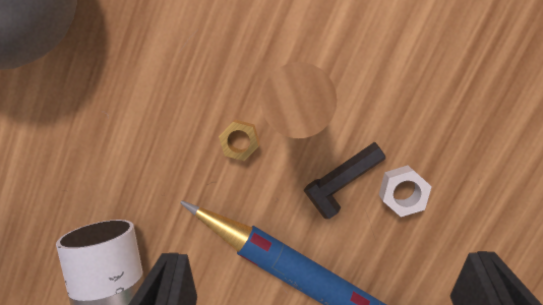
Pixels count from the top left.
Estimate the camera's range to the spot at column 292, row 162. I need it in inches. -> Depth: 7.7 inches.
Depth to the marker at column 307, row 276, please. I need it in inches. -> About 7.5 inches from the camera.
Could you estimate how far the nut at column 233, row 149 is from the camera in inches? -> Estimated at 7.5 inches.
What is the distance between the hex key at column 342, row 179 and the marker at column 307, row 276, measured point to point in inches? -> My estimate is 1.9 inches.
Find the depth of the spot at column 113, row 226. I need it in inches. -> It's about 7.7 inches away.
